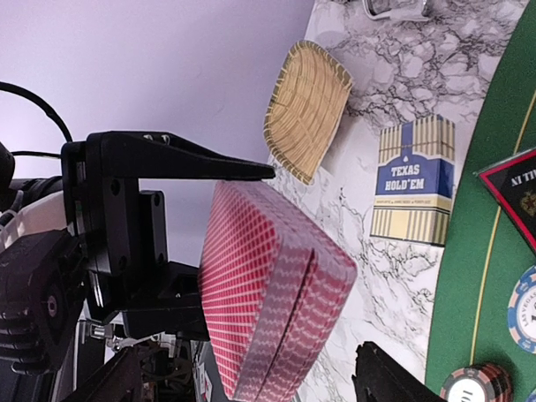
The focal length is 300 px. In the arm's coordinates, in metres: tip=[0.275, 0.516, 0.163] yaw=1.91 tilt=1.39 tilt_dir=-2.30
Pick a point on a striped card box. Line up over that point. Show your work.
Striped card box: at (417, 149)
Going straight down, the gripper lands at: (249, 364)
Error right in the picture ~ 0.014 m
Error up in the picture ~ 0.132 m
Picture right, in the arm's axes = (cos(yaw), sin(yaw)) = (cos(1.91), sin(1.91)) = (-0.333, 0.943)
Picture up, in the arm's axes = (-sin(yaw), cos(yaw)) = (-0.943, -0.333)
Move = error right * picture right + error up * picture up = 0.014 * (-0.333, 0.943) + 0.132 * (-0.943, -0.333) = (-0.129, -0.031) m
New position = tip + move = (0.275, 0.516) + (-0.129, -0.031) = (0.146, 0.485) m
Length of the move = sqrt((-0.129)**2 + (-0.031)**2) = 0.133 m
Lined up before the move (within 0.02 m)? 0.133 >= 0.02, so no
